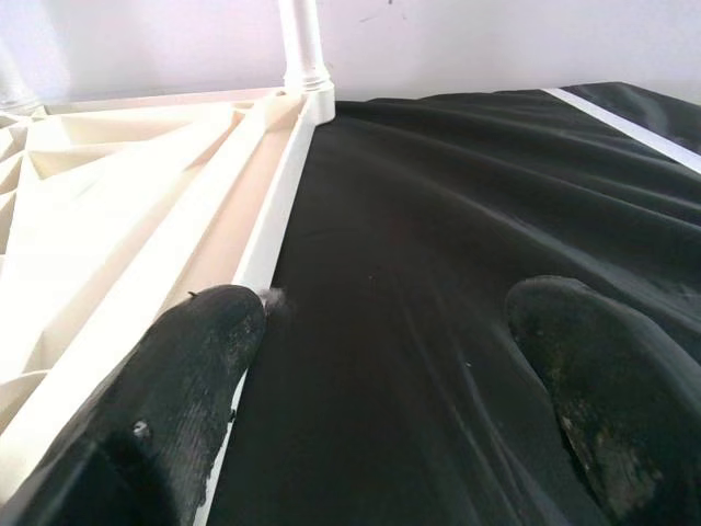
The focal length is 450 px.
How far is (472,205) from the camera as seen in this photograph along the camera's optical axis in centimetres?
29.2

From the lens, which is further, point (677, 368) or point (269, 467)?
point (269, 467)

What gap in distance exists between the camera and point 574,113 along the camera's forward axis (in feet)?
1.45

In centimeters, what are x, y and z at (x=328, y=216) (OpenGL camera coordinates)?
(-1.6, 2.8, -30.5)

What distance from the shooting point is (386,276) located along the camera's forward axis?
0.24 metres

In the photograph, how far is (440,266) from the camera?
0.25 metres

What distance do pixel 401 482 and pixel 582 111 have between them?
0.43m

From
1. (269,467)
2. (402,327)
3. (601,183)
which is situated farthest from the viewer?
(601,183)

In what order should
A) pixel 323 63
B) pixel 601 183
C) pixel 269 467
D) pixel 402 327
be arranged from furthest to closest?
pixel 323 63 > pixel 601 183 > pixel 402 327 > pixel 269 467

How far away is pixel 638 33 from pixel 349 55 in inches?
13.14

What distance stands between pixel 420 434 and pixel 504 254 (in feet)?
0.41

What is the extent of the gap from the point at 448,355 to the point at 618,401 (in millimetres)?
129

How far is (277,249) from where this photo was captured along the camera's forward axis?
0.26 meters

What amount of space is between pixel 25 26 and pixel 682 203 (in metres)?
0.62

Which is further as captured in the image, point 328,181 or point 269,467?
point 328,181

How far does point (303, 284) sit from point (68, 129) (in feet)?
0.98

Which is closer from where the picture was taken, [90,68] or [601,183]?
[601,183]

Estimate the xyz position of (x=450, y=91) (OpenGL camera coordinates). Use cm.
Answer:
(11.9, 20.0, -53.2)

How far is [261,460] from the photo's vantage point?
15.6 centimetres

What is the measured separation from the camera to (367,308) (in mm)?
225

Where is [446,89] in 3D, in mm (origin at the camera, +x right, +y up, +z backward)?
(114, 202, -531)

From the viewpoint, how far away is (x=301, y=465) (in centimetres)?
15.4

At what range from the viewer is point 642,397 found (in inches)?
2.49
